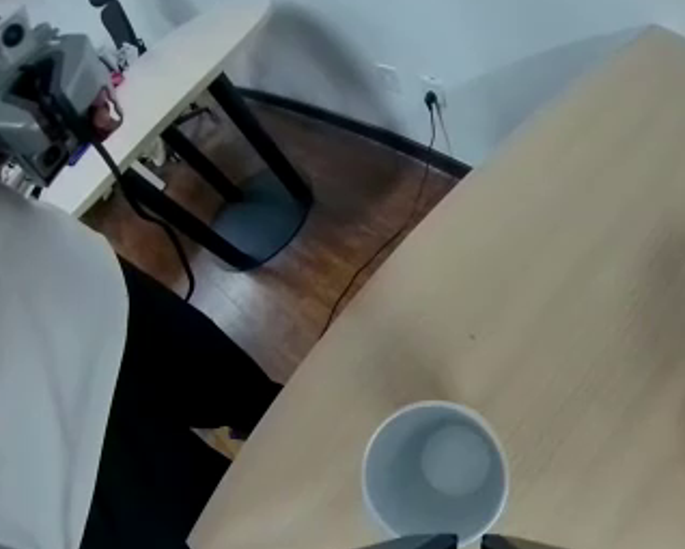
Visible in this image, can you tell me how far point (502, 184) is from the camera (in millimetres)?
304

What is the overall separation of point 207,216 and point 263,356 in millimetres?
930

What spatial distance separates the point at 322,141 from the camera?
175.2 centimetres

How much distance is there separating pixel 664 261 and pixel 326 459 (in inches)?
14.00

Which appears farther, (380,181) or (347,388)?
(380,181)

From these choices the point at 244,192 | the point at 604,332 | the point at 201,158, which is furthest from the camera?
the point at 244,192

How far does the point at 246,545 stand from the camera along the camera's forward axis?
0.26 meters

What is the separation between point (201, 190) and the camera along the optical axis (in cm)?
203.0

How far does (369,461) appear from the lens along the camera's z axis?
0.15m

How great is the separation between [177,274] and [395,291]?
172.1 cm

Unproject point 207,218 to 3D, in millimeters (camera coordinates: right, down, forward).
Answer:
(-715, -310, 1870)

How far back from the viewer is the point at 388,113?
1.33 m

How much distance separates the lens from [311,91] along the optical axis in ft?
5.47

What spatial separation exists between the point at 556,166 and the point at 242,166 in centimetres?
188.4

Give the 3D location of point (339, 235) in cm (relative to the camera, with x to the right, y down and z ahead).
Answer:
(-1.4, -15.7, 141.4)

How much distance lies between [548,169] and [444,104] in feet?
2.85

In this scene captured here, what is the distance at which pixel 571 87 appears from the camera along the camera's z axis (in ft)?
1.11

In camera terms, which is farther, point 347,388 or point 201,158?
point 201,158

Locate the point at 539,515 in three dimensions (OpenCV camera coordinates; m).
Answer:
(0.135, 0.174, 0.162)

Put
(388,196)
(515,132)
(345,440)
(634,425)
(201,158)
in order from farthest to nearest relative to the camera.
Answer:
(201,158), (388,196), (515,132), (345,440), (634,425)

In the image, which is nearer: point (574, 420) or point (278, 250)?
point (574, 420)

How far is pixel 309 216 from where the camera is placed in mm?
1538

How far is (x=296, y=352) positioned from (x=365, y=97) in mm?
1040
